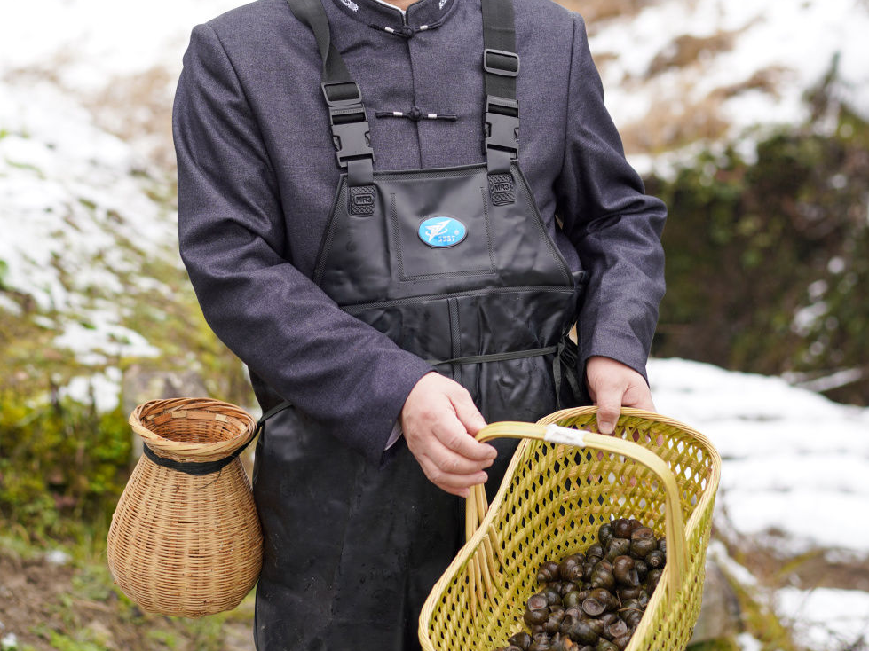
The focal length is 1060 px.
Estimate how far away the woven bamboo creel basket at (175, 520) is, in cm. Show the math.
Edges: (184, 397), (184, 616)
Actual span: about 37.8 cm
Apparent span = 616 - 397 = 219 px
Distance from the camera = focal length * actual span / apparent span = 1060 * 37.8 / 219 = 183.0 cm
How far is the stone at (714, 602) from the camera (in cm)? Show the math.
Edges: (709, 558), (691, 645)
Actual span: about 25.3 cm
Apparent span = sqrt((709 - 691)^2 + (645 - 558)^2) = 89 px
Distance from the camera = focal length * actual span / apparent span = 1060 * 25.3 / 89 = 301.3 cm
